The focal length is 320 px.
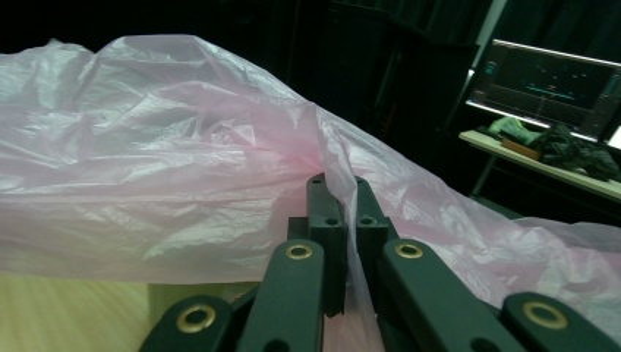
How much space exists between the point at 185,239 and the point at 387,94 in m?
2.081

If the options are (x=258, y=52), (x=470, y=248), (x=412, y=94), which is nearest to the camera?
(x=470, y=248)

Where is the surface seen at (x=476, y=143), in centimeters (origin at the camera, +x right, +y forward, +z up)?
(73.5, 138.8, 14.9)

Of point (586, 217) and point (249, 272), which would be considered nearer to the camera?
point (249, 272)

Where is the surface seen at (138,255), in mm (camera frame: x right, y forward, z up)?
(-66, 123, -31)

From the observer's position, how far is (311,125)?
0.492ft

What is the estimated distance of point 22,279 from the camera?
34.4 cm

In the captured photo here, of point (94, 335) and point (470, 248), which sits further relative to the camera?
point (94, 335)

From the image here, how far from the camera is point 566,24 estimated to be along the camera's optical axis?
1.592 metres

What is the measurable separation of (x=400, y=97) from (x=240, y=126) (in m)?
1.979

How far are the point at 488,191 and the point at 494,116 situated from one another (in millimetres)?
440

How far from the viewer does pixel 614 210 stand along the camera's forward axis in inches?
58.79

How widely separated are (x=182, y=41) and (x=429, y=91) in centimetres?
174.5

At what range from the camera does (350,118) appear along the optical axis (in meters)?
1.626

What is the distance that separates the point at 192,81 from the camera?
17.9 cm

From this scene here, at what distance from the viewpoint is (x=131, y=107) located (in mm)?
168

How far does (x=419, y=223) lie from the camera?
158mm
